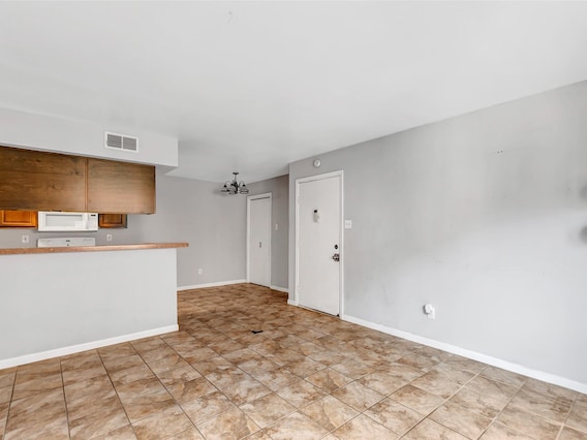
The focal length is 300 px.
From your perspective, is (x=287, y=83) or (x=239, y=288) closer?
(x=287, y=83)

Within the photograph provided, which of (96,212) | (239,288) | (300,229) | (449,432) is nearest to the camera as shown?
(449,432)

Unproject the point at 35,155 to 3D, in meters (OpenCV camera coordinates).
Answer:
(-2.76, -0.69, 3.27)

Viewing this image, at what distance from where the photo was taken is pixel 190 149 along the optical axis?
14.5 feet

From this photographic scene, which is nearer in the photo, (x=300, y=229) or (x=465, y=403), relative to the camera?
(x=465, y=403)

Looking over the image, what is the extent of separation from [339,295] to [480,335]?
1.85 metres

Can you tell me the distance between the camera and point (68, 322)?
10.5ft

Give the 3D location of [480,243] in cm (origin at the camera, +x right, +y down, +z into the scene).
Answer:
(185, 23, 296)

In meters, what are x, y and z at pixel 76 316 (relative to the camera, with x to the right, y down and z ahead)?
(-2.31, 1.03, 3.26)

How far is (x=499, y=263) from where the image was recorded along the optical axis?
282cm

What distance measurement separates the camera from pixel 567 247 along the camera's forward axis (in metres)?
2.46

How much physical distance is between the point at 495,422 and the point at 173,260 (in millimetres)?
3617

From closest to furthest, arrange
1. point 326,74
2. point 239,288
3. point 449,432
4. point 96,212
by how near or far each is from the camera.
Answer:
point 449,432
point 326,74
point 96,212
point 239,288

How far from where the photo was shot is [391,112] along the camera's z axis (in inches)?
120

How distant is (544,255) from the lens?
257cm

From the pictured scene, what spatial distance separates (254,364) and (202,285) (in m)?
4.18

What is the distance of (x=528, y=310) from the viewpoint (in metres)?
2.64

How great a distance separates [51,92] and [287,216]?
4228 millimetres

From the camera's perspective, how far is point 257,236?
7.08 metres

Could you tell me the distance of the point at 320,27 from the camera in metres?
1.81

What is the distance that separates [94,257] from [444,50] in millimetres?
3859

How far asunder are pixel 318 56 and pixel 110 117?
2.37 m

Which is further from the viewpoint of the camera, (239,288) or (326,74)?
(239,288)
